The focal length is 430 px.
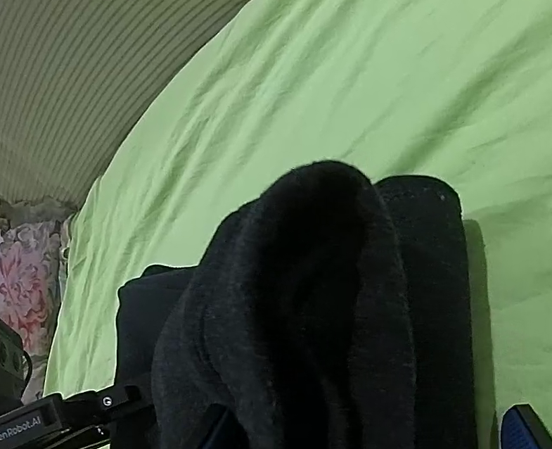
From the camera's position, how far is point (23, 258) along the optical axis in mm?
657

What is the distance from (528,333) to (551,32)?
124 millimetres

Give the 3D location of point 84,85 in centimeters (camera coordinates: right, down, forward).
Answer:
(-23.8, -17.3, 47.4)

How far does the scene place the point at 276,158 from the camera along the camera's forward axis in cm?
27.9

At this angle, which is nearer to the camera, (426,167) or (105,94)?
(426,167)

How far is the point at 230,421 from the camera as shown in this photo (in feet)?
0.342

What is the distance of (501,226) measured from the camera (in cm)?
13.7

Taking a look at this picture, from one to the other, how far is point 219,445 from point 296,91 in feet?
0.776

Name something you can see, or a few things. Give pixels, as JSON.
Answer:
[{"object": "pants", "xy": [330, 367]}]

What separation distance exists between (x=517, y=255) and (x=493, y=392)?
0.153 feet

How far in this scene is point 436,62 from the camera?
18.7cm

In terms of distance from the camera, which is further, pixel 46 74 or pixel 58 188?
pixel 58 188

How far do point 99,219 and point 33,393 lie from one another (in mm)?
318

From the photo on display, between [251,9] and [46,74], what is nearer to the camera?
[251,9]

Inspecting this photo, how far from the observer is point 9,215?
68.6 centimetres

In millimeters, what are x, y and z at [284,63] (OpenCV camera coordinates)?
(2, -118, 305)

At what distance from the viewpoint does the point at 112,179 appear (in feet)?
1.764

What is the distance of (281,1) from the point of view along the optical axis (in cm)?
32.6
